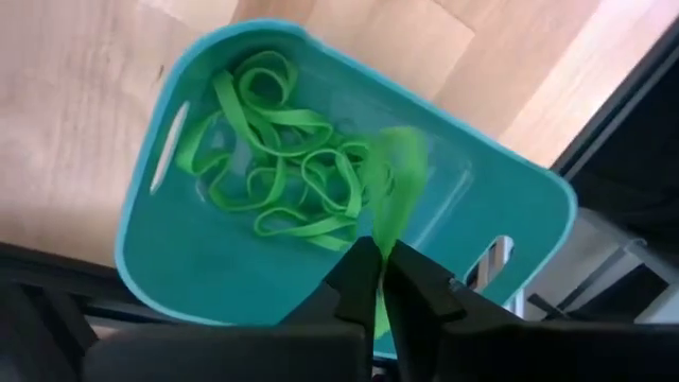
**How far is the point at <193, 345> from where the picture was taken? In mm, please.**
~35 millimetres.

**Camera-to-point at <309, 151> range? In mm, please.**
~150 millimetres.

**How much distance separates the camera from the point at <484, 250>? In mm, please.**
~170 millimetres.

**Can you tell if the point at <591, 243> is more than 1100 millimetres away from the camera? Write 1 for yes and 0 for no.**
1

